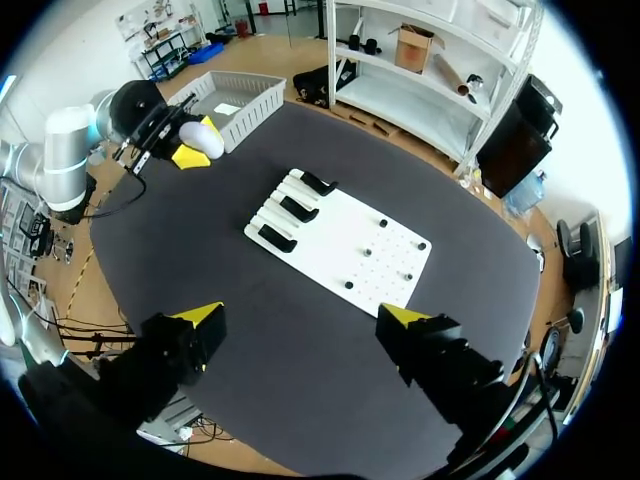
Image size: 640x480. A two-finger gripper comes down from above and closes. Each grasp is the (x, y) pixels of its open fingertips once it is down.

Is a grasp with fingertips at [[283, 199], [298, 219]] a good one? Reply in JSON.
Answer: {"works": false, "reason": "finger_hits_object"}

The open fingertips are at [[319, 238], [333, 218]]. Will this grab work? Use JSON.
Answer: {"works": false, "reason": "misses"}

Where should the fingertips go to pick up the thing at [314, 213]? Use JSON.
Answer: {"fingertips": [[292, 223], [306, 204]]}

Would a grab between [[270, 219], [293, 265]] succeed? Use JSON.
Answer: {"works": true}

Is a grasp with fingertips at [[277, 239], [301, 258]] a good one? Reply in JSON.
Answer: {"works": false, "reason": "finger_hits_object"}

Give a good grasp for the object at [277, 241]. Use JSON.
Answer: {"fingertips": [[272, 253], [286, 232]]}

